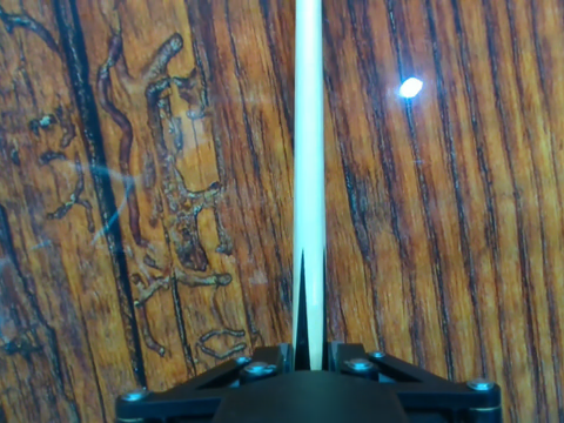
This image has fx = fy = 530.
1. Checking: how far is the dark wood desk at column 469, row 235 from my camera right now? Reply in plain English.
The distance from the camera to the dark wood desk at column 469, row 235 is 312mm.
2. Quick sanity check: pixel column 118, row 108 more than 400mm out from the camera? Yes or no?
no
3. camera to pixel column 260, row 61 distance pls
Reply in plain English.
Looking through the camera, pixel column 260, row 61 is about 280mm away.
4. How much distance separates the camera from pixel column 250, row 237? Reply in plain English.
Pixel column 250, row 237 lies at roughly 296mm from the camera.
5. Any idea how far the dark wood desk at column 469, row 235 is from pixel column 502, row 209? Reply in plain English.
The estimated distance from pixel column 502, row 209 to the dark wood desk at column 469, row 235 is 25mm.
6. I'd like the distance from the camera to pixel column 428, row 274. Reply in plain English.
As far as I can tell, pixel column 428, row 274 is 313mm from the camera.
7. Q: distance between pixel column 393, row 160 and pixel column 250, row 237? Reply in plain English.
In the real scene, pixel column 393, row 160 and pixel column 250, row 237 are separated by 91mm, point to point.
